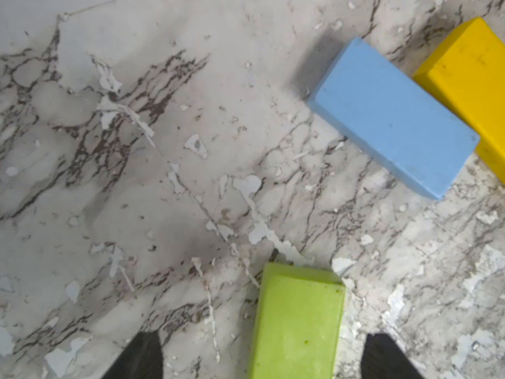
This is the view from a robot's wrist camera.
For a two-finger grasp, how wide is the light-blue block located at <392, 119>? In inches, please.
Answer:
1.2in or so.
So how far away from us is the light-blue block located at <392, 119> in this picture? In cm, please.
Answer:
Approximately 13.9cm.
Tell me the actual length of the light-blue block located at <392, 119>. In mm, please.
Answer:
Probably 62mm.
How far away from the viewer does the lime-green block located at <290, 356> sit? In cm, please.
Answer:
The camera is 13.3cm from the lime-green block located at <290, 356>.
